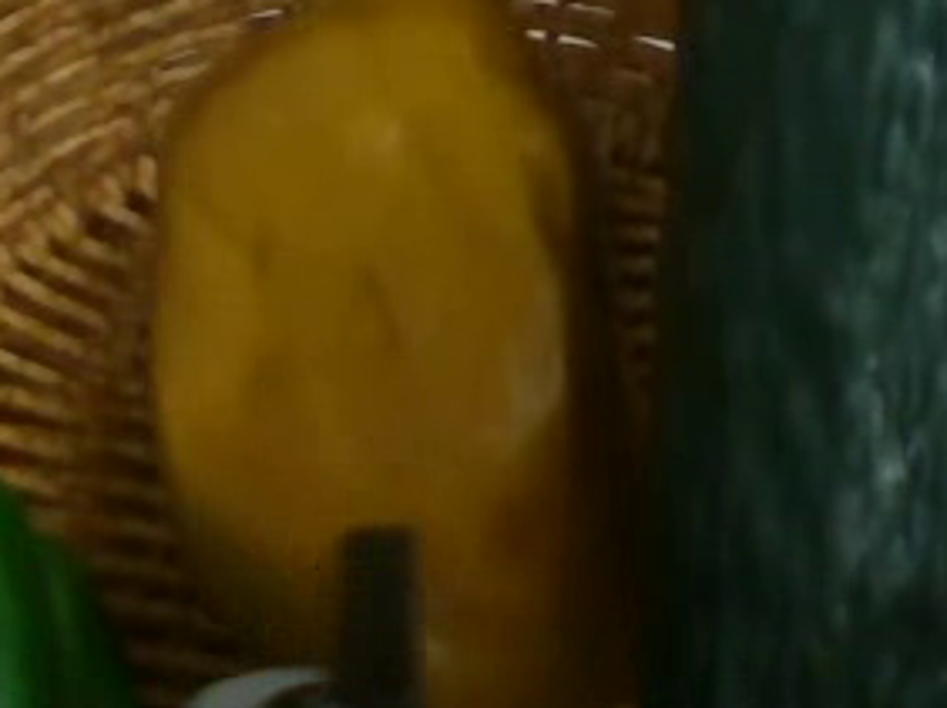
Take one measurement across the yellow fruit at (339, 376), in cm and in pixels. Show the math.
Actual size ≈ 4.9 cm
Endpoints: (154, 399), (591, 346)
Size in pixels = √((591 − 154)² + (399 − 346)²) = 440 px
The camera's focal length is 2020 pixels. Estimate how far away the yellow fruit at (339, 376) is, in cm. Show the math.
Depth = focal length × actual size / size in pixels = 2020 × 4.9 / 440 = 22.5 cm
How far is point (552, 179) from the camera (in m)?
0.23
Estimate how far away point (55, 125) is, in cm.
28.2
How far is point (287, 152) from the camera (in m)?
0.23
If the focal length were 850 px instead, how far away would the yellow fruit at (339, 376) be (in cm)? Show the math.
Depth = focal length × actual size / size in pixels = 850 × 4.9 / 440 = 9.5 cm
